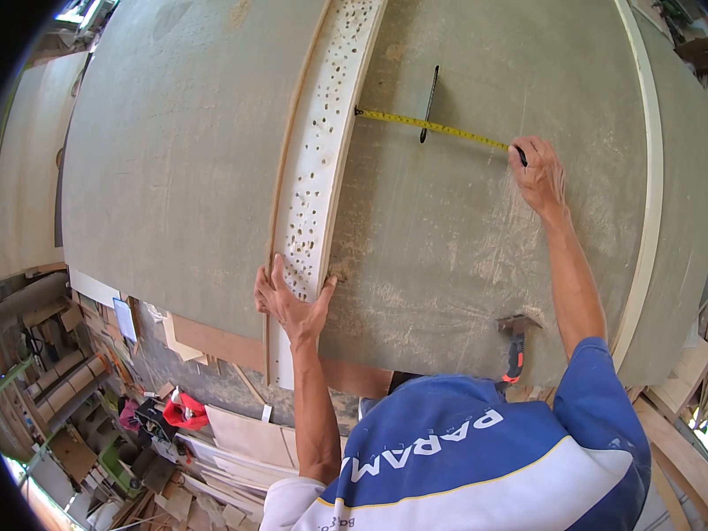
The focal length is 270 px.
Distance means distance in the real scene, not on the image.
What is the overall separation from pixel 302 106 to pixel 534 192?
409mm

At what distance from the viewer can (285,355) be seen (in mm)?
539

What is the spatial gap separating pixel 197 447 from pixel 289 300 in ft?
8.534

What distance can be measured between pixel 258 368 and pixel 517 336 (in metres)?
0.573

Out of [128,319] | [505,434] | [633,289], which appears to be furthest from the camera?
[128,319]

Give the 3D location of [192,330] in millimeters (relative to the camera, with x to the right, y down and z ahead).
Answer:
(-412, 156, 592)

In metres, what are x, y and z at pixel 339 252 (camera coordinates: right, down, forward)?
(-0.027, -0.023, 0.491)

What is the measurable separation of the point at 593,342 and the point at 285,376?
0.576 m

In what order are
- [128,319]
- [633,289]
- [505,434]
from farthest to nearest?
[128,319] → [633,289] → [505,434]

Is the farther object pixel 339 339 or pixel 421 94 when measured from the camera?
pixel 339 339

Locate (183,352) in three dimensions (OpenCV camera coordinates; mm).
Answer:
(-1170, 560, 1523)

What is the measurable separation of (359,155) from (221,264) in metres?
0.354

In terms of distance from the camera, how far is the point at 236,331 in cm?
56.6

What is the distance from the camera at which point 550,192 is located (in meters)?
0.330

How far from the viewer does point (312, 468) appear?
1.139 feet

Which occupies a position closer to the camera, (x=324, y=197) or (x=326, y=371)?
(x=324, y=197)

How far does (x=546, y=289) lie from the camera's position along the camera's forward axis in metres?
0.449

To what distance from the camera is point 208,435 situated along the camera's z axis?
1705 millimetres

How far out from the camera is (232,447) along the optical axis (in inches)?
70.54

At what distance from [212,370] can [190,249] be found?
1.405m

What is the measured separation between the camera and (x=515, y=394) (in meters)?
1.271

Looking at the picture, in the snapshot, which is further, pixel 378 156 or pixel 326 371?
pixel 326 371

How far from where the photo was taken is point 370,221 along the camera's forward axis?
47.0cm
